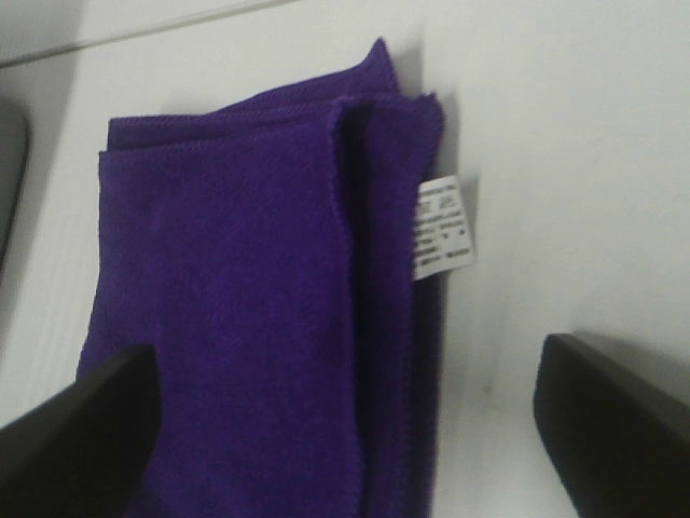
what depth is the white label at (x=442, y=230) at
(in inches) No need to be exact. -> Approximately 7 in.
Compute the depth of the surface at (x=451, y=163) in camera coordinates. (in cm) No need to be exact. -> The surface at (x=451, y=163) sits about 18 cm away.
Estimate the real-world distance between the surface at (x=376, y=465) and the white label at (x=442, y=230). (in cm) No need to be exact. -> Roughly 7 cm in a straight line.
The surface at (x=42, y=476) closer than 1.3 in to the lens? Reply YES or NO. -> NO
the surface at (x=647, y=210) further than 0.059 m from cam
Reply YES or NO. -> YES
